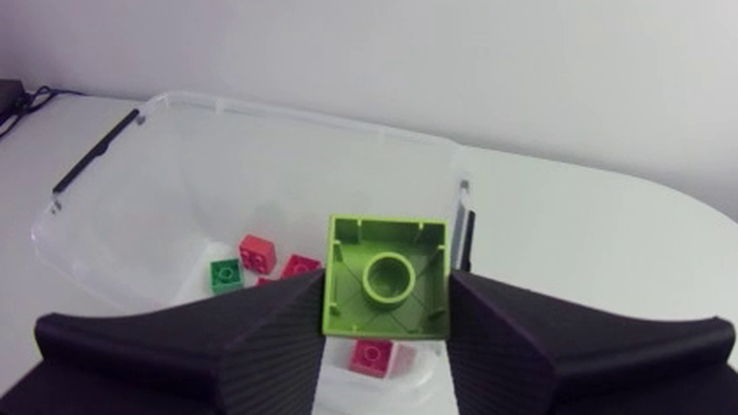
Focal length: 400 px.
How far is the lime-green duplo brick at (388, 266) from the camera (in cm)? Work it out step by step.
Actual size: about 3.2 cm
Edge pixels: (385, 339), (391, 218)
Size in pixels = sqrt((391 - 385)^2 + (339 - 218)^2) = 121 px
Distance = focal length * actual size / size in pixels = 400 * 3.2 / 121 = 10.6 cm
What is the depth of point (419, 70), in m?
0.53
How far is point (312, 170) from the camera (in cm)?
32.2
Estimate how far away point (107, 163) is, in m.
0.26
